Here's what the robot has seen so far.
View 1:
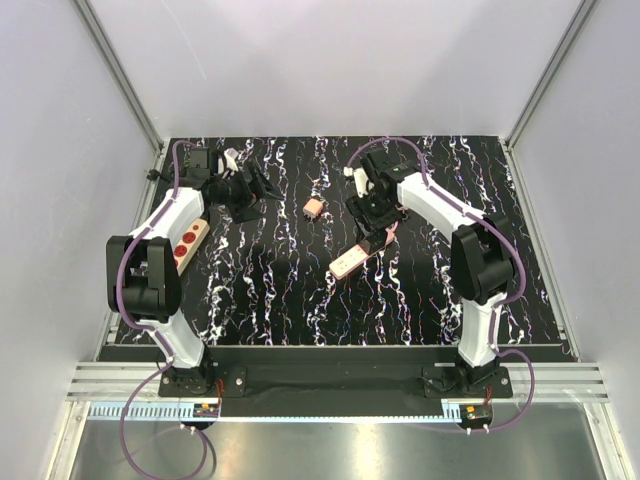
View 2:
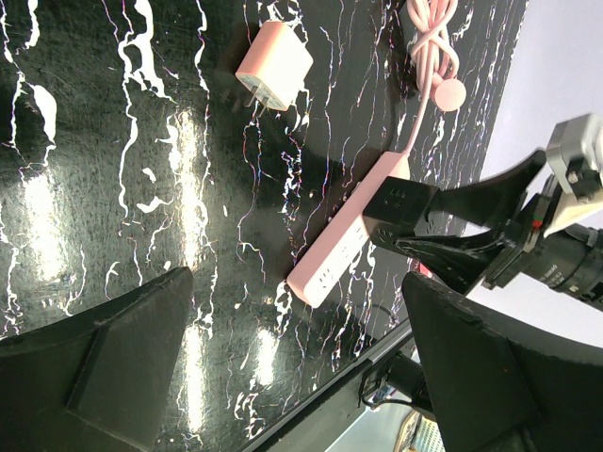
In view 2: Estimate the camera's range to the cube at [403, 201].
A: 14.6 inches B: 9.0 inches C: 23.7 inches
A
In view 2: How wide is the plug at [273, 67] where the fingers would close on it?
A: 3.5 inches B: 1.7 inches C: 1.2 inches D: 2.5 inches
B
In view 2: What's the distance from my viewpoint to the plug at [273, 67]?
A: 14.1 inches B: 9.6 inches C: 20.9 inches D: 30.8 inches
B
